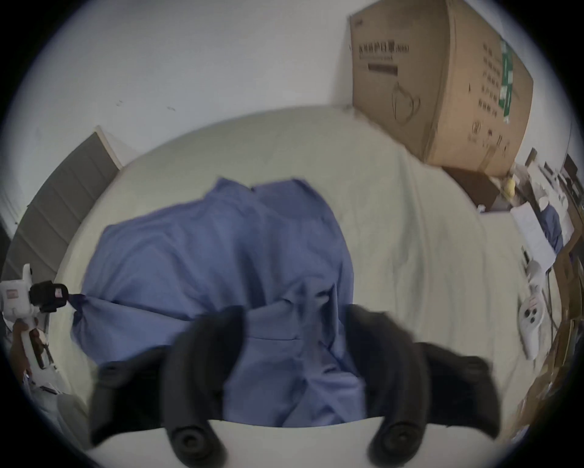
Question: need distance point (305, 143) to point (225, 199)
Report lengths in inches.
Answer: 10.4 inches.

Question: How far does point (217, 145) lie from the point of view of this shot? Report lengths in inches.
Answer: 18.7 inches.

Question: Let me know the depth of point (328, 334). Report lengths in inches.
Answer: 5.9 inches.

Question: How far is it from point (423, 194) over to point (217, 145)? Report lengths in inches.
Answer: 22.4 inches.

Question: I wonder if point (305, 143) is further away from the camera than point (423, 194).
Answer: Yes.

